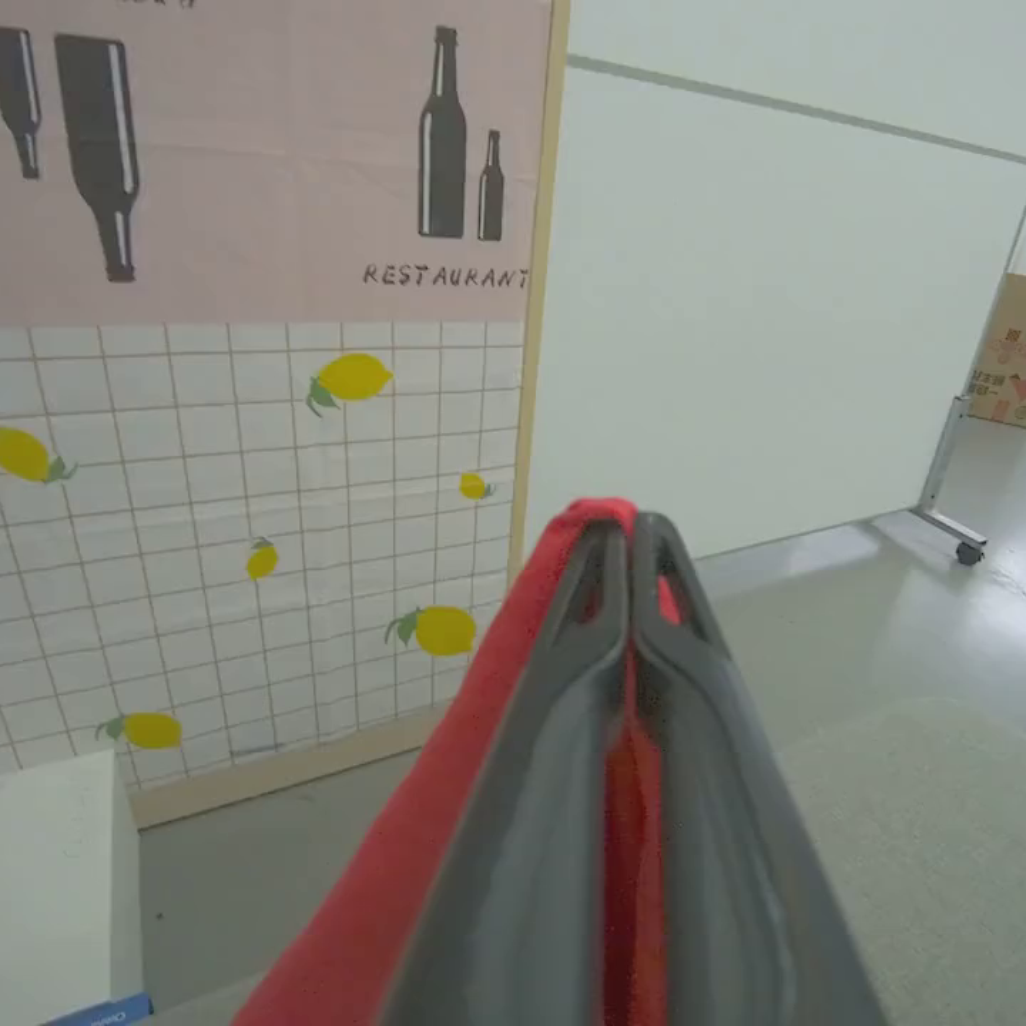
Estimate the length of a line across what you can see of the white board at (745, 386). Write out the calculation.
Actual span ≈ 80.0 cm
Edges: (711, 552), (802, 115)
Apparent span = √((802 - 711)² + (552 - 115)²) = 446 px
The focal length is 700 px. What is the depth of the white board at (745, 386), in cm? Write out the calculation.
Depth = focal length × actual span / apparent span = 700 × 80.0 / 446 = 125.6 cm
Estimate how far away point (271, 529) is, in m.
0.765
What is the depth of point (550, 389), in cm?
106.4
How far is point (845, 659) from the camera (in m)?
1.379
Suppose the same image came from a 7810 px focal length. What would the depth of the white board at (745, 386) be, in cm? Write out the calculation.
Depth = focal length × actual span / apparent span = 7810 × 80.0 / 446 = 1400.9 cm
